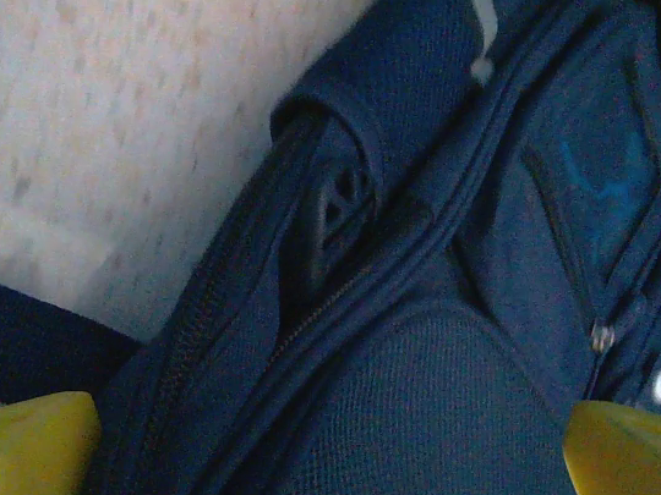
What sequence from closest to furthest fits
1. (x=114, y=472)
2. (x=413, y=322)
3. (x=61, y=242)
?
(x=114, y=472) → (x=61, y=242) → (x=413, y=322)

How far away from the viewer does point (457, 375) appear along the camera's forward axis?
0.175m

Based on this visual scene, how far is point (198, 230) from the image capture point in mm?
160

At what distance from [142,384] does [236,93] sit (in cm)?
11.1

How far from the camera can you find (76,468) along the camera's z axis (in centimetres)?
8.6

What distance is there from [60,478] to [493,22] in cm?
19.5

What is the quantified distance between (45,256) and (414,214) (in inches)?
4.32

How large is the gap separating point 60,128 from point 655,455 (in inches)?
6.18

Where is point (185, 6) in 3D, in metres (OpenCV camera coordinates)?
(-0.050, -0.083, 0.162)

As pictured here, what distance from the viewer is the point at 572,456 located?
3.62 inches

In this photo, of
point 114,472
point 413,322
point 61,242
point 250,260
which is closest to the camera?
point 114,472

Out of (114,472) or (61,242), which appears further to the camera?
(61,242)

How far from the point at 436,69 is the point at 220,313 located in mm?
110

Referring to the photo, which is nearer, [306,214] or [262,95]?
[306,214]

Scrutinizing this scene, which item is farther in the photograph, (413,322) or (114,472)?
(413,322)

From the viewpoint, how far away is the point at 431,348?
0.165 metres

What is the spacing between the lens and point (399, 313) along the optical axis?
0.154 meters

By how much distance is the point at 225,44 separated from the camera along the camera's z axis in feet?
0.558

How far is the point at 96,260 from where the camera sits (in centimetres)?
14.0

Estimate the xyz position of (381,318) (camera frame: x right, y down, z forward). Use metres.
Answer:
(0.016, 0.022, 0.149)

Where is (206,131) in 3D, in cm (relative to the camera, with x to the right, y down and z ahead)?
(-4.3, -4.0, 16.3)

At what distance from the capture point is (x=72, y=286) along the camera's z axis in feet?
0.446

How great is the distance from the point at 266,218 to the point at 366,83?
0.177ft
